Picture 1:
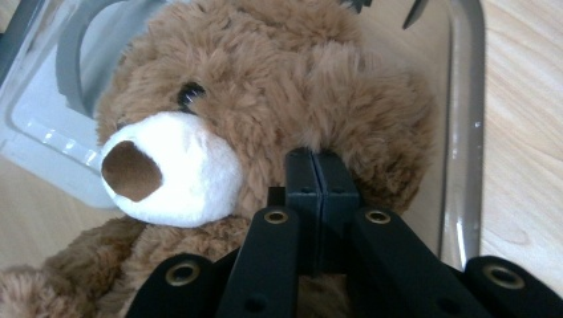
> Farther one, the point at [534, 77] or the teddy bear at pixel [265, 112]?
The farther one is the point at [534, 77].
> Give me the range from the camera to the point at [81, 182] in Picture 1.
Approximately 22.8 cm.
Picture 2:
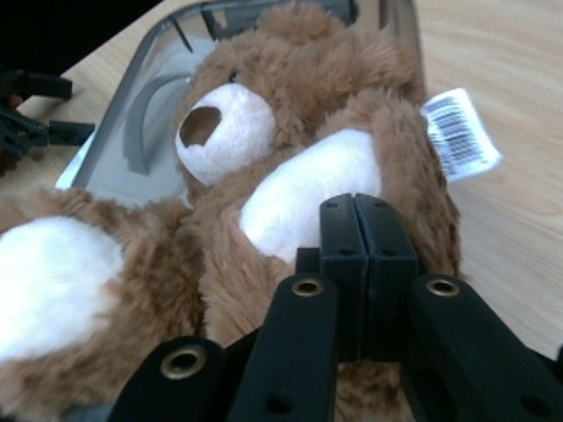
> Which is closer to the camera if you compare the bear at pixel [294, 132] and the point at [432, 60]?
Looks like the bear at pixel [294, 132].
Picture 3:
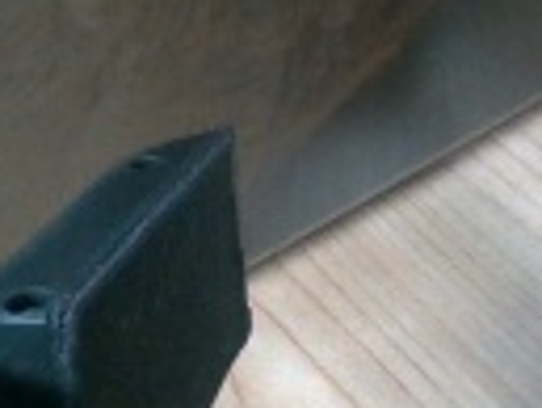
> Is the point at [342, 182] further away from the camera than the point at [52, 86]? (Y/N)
Y.
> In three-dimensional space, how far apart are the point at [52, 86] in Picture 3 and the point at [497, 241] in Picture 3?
7.6 cm
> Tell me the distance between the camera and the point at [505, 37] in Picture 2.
33.2 cm from the camera.
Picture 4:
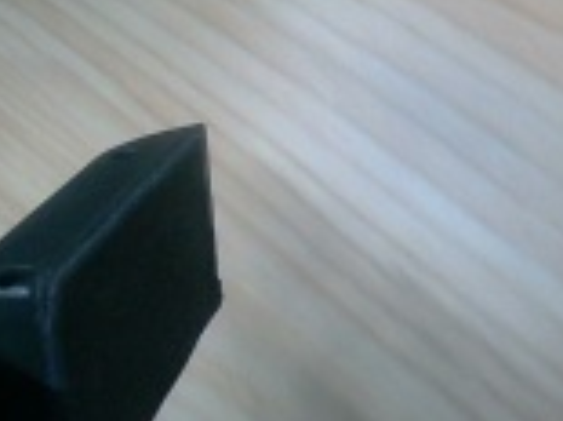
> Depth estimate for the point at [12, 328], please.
6.8 cm, roughly.
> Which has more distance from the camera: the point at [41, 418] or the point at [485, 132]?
Farther: the point at [485, 132]
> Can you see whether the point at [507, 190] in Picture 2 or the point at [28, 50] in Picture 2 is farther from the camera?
The point at [28, 50] in Picture 2 is further.
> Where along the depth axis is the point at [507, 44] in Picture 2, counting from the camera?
Around 32.8 cm.
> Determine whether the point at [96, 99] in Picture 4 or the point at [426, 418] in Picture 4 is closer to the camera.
Looks like the point at [426, 418] in Picture 4.
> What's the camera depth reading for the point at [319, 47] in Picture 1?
Depth: 11.3 cm.
